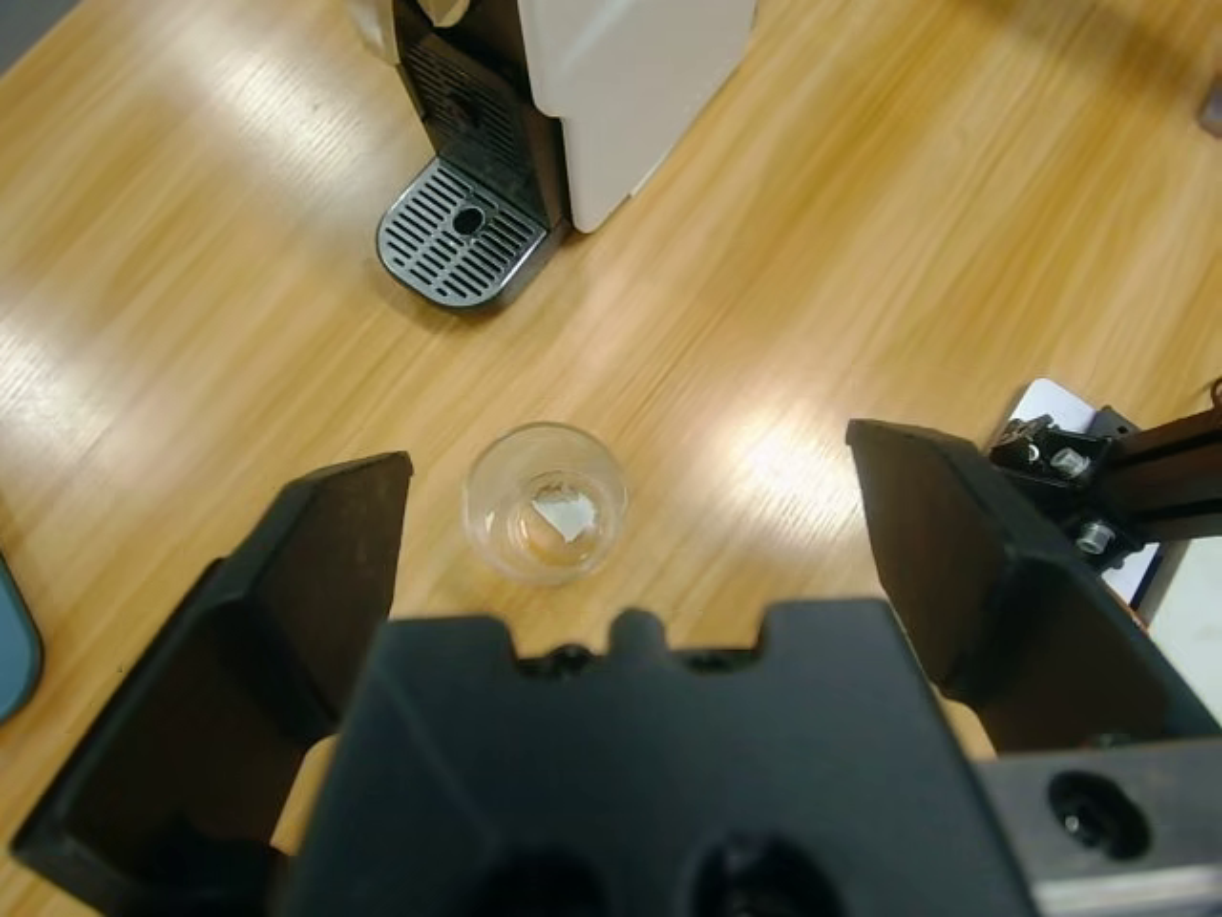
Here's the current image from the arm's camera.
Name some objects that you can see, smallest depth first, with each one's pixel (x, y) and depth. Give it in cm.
1. white coffee machine: [541, 117]; 25.3 cm
2. blue object: [20, 640]; 30.0 cm
3. clear plastic cup: [545, 503]; 32.3 cm

